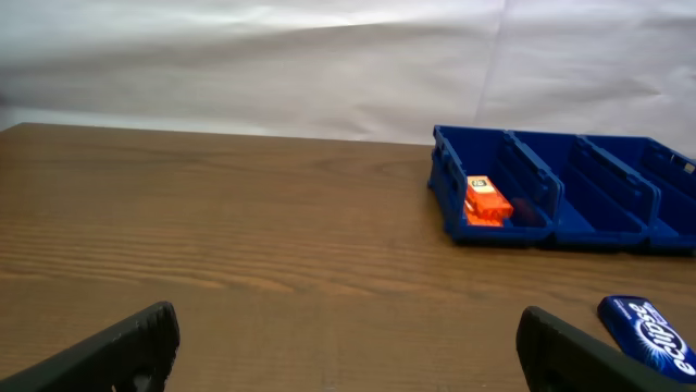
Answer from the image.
[request] how far forward along the approach axis is the blue bar located at (649, 334) relative to the finger tips
[reply] Ignoring sideways offset, the blue bar located at (649, 334) is ahead of the fingertips along the gripper's pointing direction by 138 mm.
[request] Is the orange candy located at (486, 201) less than 150 mm from where the fingers end?
[reply] no
[request] In gripper terms, how much left/right and up/down until the tool tip points at the blue bar located at (649, 334)?
[reply] To center the blue bar located at (649, 334) on the tool axis, the gripper moves 230 mm to the right and 141 mm down.
[request] What lateral offset separates the tray located at (588, 235) from the gripper's fingertips?
[reply] The off-center distance of the tray located at (588, 235) from the gripper centerline is 245 mm to the right.
